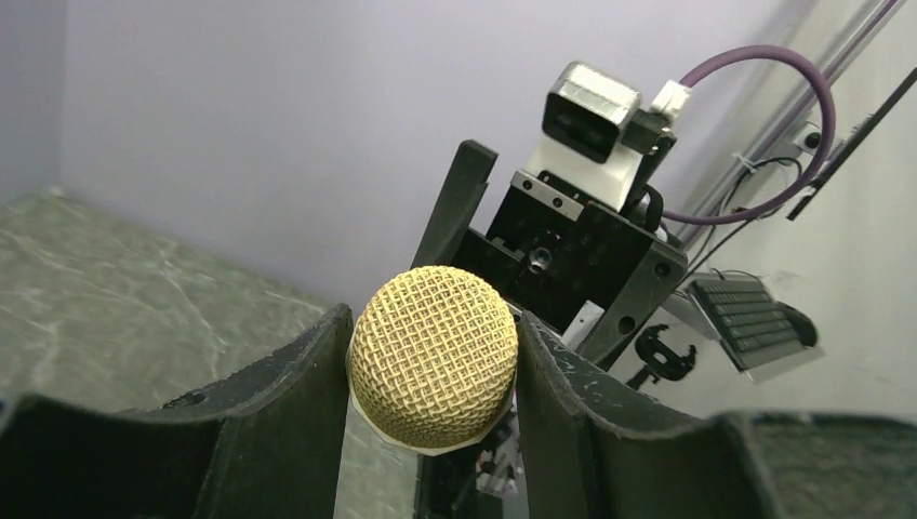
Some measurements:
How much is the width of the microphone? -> 4.3 cm.
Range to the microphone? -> 11.8 cm.
